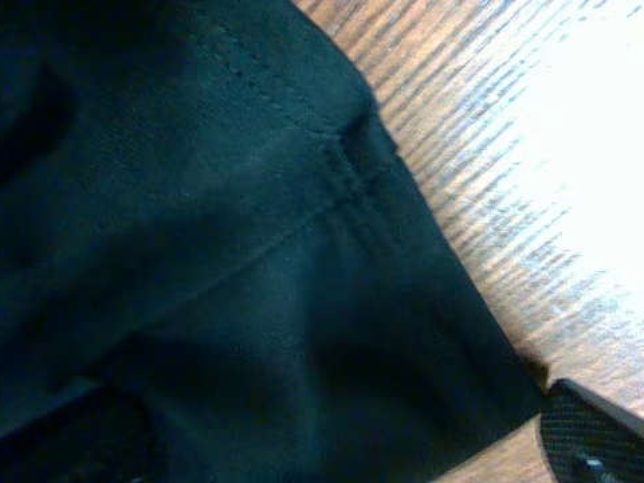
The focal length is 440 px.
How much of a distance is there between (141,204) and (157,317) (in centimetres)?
2.4

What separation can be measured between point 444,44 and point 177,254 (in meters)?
0.059

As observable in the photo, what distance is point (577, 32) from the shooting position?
67 mm

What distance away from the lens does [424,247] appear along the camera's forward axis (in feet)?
0.267

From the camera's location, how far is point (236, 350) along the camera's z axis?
9.1 centimetres

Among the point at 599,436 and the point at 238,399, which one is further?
the point at 238,399

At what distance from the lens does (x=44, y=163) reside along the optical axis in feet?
0.252

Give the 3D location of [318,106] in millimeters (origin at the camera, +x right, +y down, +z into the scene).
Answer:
(0, -22, 71)

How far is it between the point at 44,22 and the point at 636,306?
0.119 m

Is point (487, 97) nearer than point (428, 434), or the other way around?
point (487, 97)

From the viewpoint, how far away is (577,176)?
7.5cm

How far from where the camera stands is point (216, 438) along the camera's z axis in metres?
0.099

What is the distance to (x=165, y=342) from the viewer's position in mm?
91

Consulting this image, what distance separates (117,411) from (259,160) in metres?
0.056

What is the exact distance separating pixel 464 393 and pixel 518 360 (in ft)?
0.045

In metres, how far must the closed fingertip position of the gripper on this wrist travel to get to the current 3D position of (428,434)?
0.022

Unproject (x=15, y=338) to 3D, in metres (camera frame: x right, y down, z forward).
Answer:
(-0.062, 0.020, 0.090)

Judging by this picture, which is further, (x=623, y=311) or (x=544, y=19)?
(x=623, y=311)

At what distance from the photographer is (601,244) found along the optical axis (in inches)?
3.17

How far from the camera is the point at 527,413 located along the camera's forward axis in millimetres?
96

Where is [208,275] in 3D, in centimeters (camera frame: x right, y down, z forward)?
(-2.2, 0.7, 8.5)

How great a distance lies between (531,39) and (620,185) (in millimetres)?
32

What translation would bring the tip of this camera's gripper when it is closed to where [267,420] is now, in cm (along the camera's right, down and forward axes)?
(-1.7, 0.5, 0.2)

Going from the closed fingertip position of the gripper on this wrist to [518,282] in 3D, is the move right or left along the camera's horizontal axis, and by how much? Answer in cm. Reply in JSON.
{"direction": "right", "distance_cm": 3.4}
